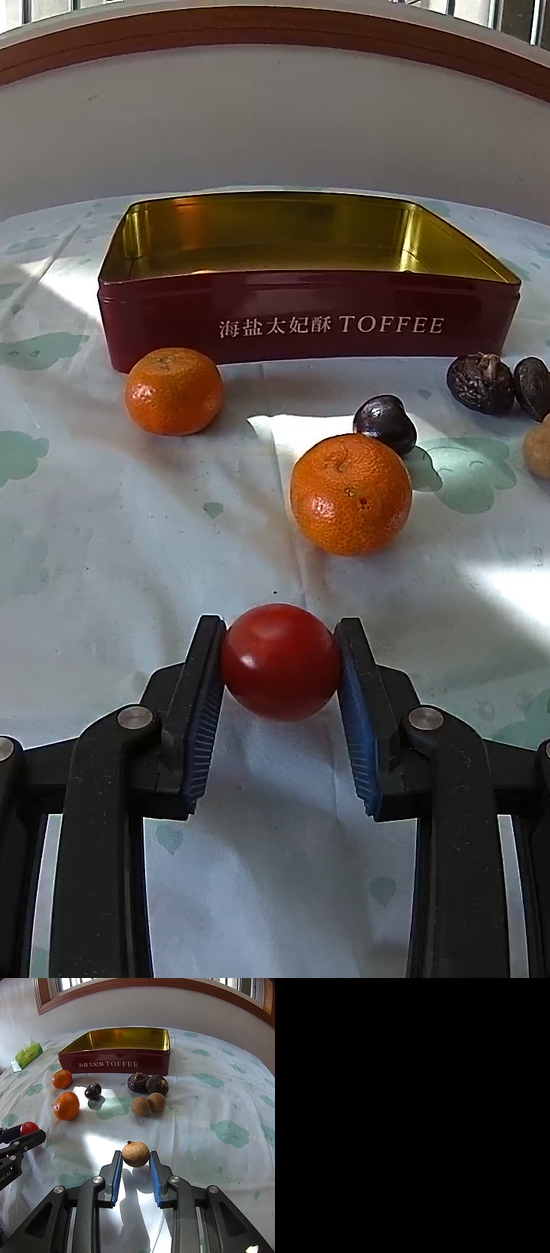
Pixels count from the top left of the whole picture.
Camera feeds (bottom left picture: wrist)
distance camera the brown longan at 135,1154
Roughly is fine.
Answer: 11 cm
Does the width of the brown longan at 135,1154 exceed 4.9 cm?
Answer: no
